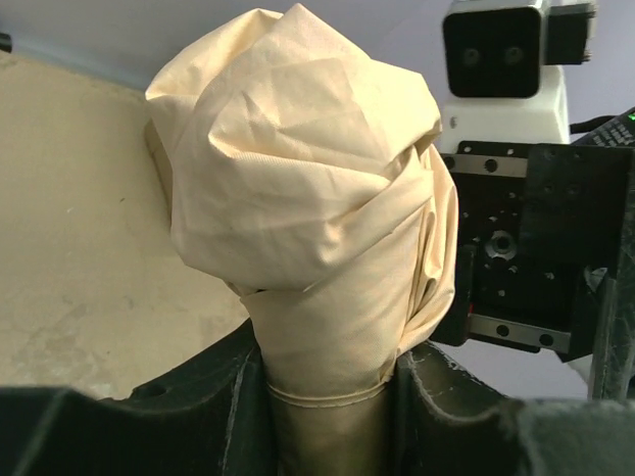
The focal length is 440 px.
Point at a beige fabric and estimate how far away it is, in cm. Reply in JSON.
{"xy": [314, 200], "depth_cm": 7.2}
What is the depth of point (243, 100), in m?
0.073
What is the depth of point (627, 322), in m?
0.153
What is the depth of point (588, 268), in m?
0.183
